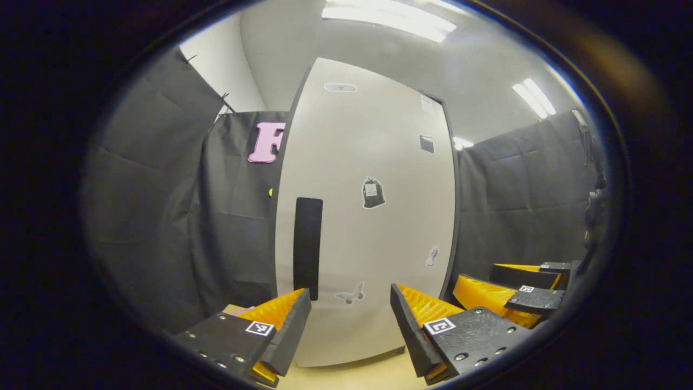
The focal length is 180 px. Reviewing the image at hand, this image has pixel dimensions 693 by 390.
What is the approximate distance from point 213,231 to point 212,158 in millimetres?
498

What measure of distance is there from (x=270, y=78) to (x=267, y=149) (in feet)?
5.782

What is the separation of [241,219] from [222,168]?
0.375m

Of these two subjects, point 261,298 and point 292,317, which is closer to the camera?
point 292,317

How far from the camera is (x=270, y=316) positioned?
0.277ft

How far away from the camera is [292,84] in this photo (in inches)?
72.16

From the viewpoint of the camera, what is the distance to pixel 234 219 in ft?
2.626

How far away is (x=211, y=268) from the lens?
68.7 centimetres

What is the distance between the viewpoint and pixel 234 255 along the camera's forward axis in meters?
0.752

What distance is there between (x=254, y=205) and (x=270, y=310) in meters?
0.883

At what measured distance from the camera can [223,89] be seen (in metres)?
1.220

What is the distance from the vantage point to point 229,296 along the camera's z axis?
685 millimetres

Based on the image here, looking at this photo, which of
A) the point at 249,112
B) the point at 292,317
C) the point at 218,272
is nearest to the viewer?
the point at 292,317

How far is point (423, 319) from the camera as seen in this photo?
0.253ft

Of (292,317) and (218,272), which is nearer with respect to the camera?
(292,317)

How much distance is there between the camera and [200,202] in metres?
0.743

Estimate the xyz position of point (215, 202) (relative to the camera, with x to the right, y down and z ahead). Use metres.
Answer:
(-0.737, 0.033, 0.780)

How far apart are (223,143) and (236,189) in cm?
38.6

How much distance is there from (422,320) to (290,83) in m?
2.663

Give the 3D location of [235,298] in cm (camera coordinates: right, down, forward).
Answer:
(-65.0, 67.7, 69.1)

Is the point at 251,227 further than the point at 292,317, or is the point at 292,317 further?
the point at 251,227

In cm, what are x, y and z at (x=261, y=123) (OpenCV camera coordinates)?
(-56.1, -55.2, 95.4)

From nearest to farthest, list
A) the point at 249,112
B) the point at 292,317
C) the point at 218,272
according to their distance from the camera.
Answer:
the point at 292,317
the point at 218,272
the point at 249,112
